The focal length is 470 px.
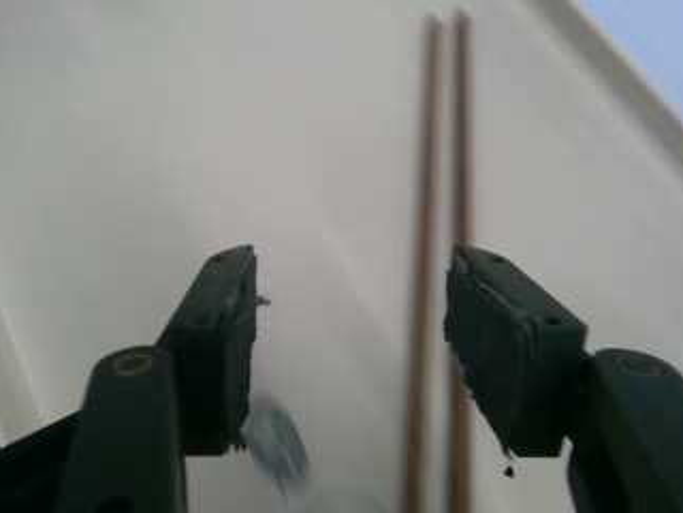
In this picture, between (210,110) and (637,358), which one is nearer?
(637,358)

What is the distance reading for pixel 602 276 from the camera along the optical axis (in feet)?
0.560

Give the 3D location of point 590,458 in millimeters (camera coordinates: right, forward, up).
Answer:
(35, 68, -29)

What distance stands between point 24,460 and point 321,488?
121mm

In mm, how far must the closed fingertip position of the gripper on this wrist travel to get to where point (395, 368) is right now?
67

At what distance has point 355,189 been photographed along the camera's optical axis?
0.184m

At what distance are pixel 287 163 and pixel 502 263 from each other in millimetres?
115

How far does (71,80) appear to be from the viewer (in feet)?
0.661

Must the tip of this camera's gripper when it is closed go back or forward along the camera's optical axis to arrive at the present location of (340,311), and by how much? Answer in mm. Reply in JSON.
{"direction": "forward", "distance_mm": 61}

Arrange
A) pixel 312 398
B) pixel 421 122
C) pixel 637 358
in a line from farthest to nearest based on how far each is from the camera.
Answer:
pixel 421 122
pixel 312 398
pixel 637 358

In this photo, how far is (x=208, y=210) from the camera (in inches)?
7.29

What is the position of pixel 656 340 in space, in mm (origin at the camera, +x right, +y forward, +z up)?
(108, 165, -29)

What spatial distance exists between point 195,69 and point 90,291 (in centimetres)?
10.5

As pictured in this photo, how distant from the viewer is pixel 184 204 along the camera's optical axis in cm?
18.6

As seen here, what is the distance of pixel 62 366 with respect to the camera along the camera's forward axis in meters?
0.173

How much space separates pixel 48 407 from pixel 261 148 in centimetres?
13.1

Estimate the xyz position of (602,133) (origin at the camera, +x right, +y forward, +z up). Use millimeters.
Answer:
(99, 181, 47)

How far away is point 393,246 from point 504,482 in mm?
89

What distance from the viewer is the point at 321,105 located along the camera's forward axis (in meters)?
0.192

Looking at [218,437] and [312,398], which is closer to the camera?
[218,437]

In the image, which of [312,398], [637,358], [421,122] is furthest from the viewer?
[421,122]

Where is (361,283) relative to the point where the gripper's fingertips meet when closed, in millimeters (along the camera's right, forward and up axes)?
(6, 63, -4)

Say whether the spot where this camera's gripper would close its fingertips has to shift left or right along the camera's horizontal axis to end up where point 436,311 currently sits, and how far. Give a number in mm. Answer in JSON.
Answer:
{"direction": "right", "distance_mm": 33}

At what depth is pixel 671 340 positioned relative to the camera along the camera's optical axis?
0.165 meters

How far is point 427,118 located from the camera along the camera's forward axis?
188 millimetres

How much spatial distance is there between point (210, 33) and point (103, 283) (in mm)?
119

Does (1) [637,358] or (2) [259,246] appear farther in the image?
(2) [259,246]
